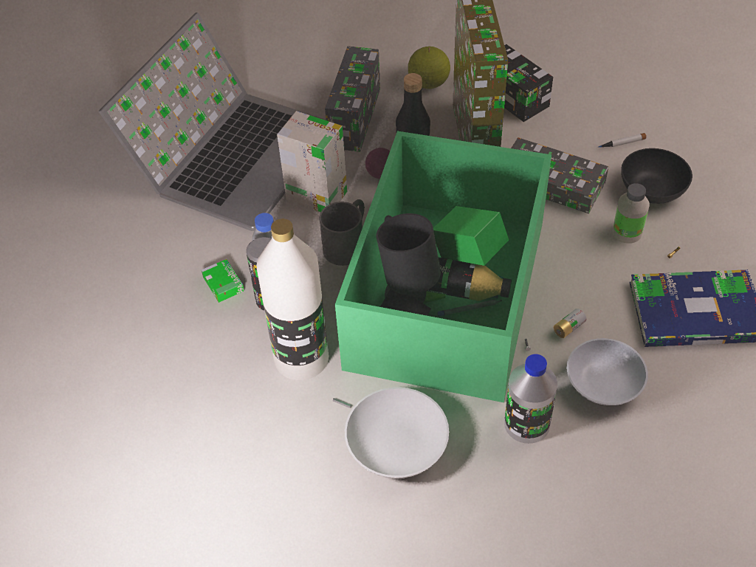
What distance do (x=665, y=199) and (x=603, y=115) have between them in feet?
0.893

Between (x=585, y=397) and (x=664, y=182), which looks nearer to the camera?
(x=585, y=397)

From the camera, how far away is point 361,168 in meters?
1.949

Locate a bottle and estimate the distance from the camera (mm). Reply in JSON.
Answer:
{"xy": [469, 281], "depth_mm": 1648}

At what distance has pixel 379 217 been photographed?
169.2 cm

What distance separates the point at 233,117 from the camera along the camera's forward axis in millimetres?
2029

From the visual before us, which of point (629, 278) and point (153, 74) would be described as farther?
point (153, 74)

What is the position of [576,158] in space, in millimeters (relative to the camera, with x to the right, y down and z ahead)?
(358, -225, 1889)

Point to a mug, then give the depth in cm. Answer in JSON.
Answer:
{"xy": [412, 263], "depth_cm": 157.1}

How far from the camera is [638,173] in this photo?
190.7cm

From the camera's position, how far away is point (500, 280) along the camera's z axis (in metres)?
1.659

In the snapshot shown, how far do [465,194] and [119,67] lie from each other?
814mm

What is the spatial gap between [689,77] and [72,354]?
1.290 metres

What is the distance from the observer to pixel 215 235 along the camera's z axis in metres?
1.853

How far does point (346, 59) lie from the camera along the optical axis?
6.543 ft

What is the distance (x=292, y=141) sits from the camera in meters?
1.772

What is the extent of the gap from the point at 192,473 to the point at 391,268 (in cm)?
42.6

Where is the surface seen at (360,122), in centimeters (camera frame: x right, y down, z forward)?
(-3.2, -29.7, 193.8)

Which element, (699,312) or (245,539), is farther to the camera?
(699,312)
